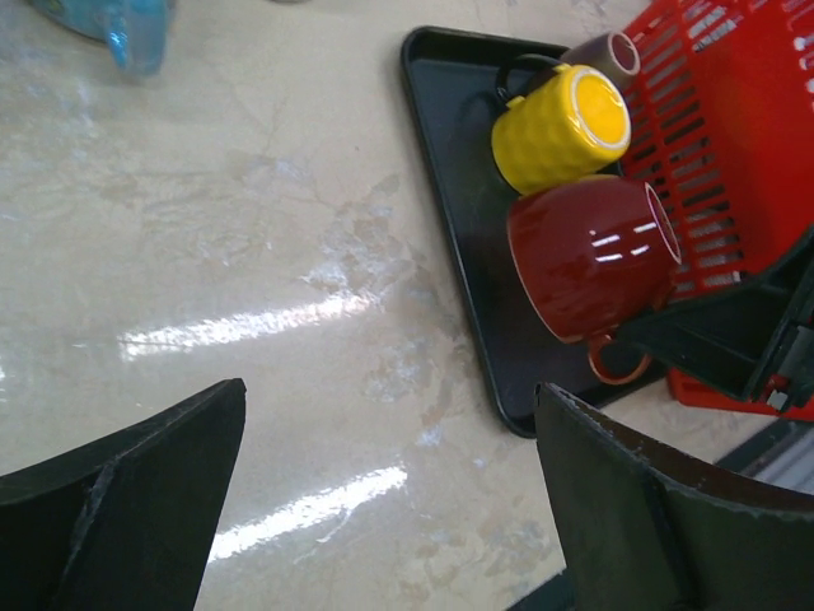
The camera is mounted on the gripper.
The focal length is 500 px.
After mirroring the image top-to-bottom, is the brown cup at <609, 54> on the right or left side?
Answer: right
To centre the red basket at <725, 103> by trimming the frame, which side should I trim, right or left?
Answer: left
